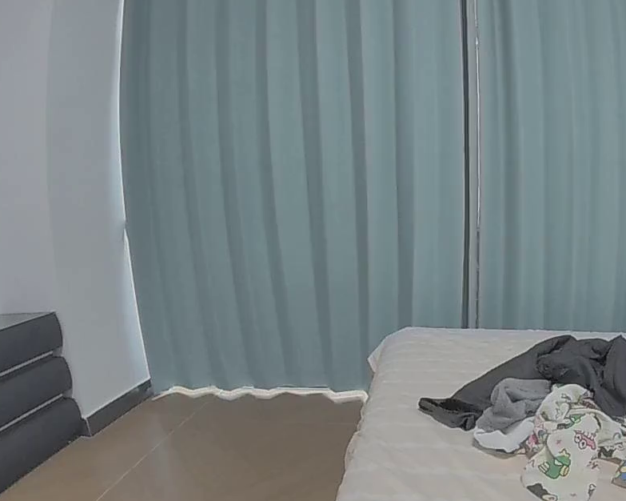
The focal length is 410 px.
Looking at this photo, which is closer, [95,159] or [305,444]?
[305,444]

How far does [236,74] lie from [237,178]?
0.47 m

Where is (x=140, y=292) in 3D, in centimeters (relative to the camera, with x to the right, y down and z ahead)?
(-86.7, 18.2, 205.0)

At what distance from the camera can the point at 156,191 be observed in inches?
78.47

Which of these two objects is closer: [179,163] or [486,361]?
[486,361]

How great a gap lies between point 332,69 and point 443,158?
1.954 ft

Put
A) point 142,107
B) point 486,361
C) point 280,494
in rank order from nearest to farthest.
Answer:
point 486,361 < point 280,494 < point 142,107

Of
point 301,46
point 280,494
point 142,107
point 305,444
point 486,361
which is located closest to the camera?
point 486,361

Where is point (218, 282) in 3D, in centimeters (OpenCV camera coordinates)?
(-44.4, 14.2, 196.3)

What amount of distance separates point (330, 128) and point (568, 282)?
118.7 cm

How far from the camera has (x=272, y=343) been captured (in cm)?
193.2

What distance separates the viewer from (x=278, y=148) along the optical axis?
1.84 metres

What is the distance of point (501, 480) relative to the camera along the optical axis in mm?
487

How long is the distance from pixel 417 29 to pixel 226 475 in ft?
6.10

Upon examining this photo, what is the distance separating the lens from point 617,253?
1.46 m

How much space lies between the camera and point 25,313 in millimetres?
1658

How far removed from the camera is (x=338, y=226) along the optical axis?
178.0cm

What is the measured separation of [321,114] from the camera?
1.77 meters

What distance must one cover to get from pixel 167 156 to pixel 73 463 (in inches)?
54.19

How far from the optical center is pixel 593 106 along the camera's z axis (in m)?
1.46

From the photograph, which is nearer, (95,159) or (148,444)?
(148,444)

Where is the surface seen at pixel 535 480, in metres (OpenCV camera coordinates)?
(0.307, 0.314, 0.461)

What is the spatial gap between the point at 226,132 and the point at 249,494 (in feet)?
4.86
